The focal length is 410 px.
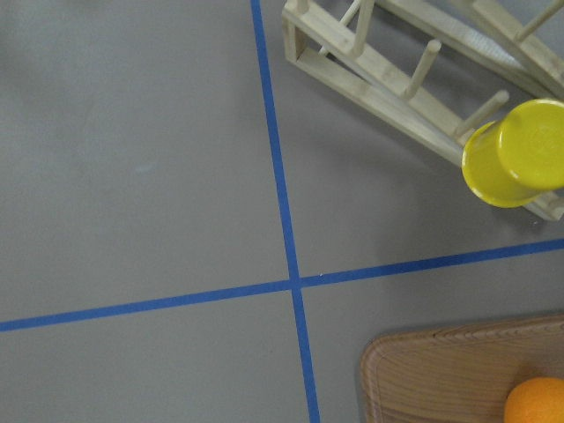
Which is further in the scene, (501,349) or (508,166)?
(501,349)

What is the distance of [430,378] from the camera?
0.375 m

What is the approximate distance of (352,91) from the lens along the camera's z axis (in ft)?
1.345

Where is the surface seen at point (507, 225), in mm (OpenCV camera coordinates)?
(220, 12, 400)

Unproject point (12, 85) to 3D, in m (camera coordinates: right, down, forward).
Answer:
(-0.304, -0.145, 0.459)

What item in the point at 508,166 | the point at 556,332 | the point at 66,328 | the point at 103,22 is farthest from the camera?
the point at 103,22

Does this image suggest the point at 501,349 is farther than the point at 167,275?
No

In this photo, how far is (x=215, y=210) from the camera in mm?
425

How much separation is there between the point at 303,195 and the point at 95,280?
23.5 centimetres

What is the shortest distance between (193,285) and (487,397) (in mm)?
297

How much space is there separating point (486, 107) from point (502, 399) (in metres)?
0.261

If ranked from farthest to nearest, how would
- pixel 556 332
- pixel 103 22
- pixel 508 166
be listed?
1. pixel 103 22
2. pixel 556 332
3. pixel 508 166

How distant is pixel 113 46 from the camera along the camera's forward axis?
1.487 ft

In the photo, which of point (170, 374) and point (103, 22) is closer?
point (170, 374)

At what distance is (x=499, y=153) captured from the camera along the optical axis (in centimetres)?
29.8

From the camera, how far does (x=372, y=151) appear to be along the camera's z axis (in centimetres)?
41.7

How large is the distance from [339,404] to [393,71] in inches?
12.27

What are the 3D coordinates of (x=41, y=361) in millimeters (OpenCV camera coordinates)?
(-250, 155, 424)

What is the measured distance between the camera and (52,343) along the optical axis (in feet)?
1.395

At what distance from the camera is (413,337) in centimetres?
38.3

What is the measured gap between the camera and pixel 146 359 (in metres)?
0.415

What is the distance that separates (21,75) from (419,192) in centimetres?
45.4

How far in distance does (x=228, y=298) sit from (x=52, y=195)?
0.731ft
